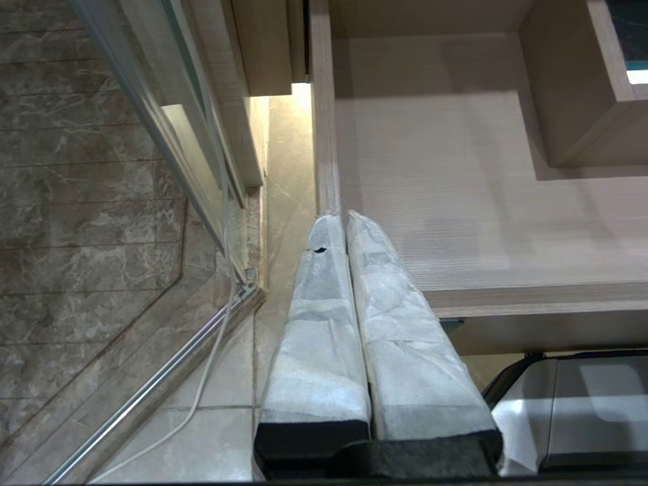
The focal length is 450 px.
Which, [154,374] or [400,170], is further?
[154,374]

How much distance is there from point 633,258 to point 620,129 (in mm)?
87

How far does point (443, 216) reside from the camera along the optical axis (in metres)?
0.314

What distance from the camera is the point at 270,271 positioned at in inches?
18.00

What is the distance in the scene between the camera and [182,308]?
42.7cm

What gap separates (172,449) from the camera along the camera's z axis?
0.390 m

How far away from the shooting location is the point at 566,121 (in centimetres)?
30.0

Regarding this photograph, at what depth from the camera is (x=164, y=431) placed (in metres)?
0.395

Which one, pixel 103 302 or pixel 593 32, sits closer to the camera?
pixel 593 32

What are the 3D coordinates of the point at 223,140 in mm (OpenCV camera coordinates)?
(-81, -82, 355)

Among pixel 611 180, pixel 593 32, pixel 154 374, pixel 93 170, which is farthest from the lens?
pixel 93 170

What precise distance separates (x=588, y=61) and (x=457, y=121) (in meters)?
0.090

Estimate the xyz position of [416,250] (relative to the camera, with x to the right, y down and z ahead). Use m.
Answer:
(0.060, 0.005, 0.303)

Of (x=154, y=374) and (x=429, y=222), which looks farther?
(x=154, y=374)

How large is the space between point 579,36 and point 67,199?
1.557 feet

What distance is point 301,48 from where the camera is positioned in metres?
0.341

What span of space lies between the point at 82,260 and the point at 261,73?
10.26 inches

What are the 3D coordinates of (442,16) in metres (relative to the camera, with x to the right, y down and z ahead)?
(0.088, -0.171, 0.345)

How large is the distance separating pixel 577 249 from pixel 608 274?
24mm

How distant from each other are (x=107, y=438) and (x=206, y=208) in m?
0.257

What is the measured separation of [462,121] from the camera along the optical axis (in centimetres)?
33.9

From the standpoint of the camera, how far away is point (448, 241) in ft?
1.007

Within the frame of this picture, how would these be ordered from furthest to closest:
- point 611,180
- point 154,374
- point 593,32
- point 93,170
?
1. point 93,170
2. point 154,374
3. point 611,180
4. point 593,32
